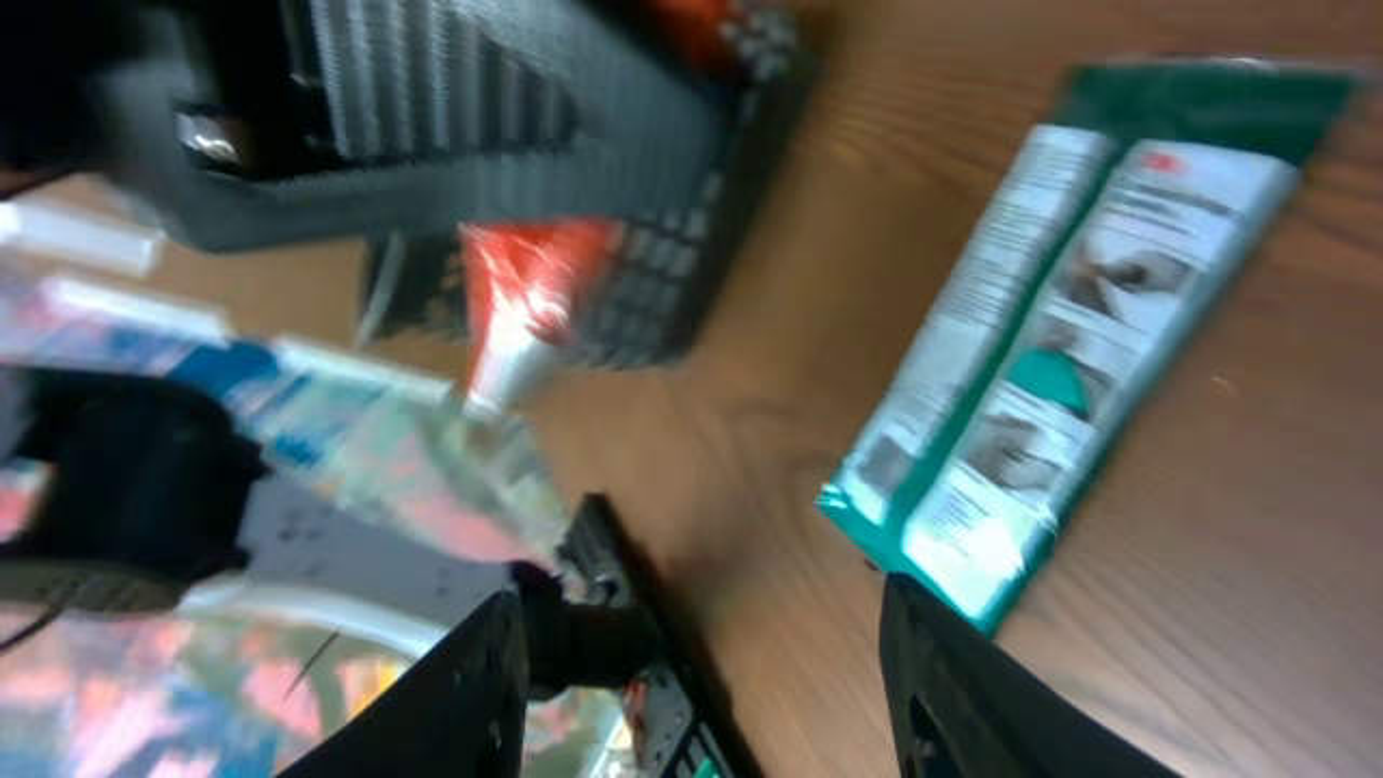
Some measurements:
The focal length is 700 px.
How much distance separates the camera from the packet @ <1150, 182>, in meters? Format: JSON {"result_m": 0.327}
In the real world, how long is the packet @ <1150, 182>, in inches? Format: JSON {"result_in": 11.8}
